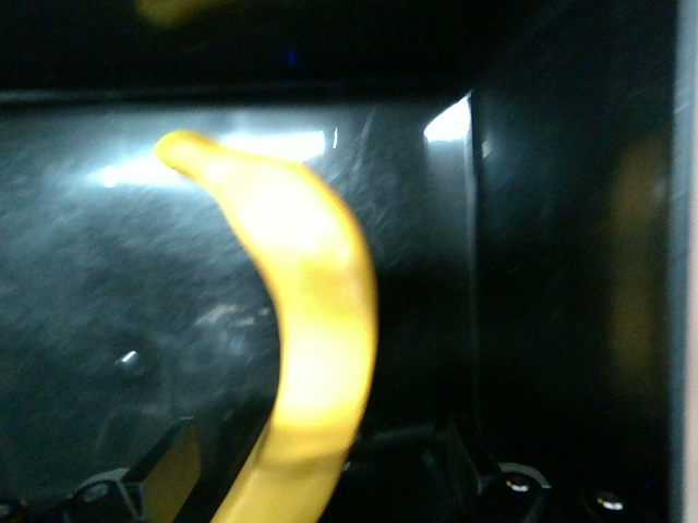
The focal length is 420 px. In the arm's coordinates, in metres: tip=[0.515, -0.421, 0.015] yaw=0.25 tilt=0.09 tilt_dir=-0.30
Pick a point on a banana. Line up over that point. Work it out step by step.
Banana: at (301, 236)
Spot straight below the gripper: (325, 425)
Offset right in the picture ≈ -0.006 m
Offset up in the picture ≈ 0.074 m
Picture right, in the arm's axes = (cos(yaw), sin(yaw)) = (cos(0.25), sin(0.25)) = (0.969, 0.247)
Picture up, in the arm's axes = (-sin(yaw), cos(yaw)) = (-0.247, 0.969)
Move = offset right · picture right + offset up · picture up = -0.006 · (0.969, 0.247) + 0.074 · (-0.247, 0.969) = (-0.024, 0.070) m
Target = tip + move = (0.515, -0.421) + (-0.024, 0.070) = (0.491, -0.351) m
Distance to move = √((-0.024)² + 0.070²) = 0.074 m
Lined up before the move (within 0.02 m)? 0.074 ≥ 0.02, so no
